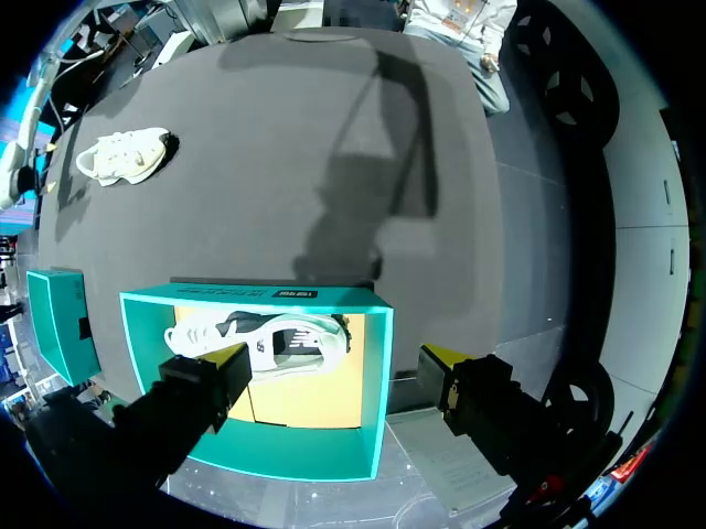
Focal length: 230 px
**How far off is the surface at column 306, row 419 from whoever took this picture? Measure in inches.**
14.7 inches

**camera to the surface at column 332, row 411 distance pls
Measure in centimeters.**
37.6 centimeters

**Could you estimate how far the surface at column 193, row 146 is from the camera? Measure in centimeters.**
34.4 centimeters

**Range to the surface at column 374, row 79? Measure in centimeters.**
36.0 centimeters

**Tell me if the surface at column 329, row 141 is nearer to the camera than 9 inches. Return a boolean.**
false

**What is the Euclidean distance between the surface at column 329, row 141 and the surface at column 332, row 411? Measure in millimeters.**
489 millimeters

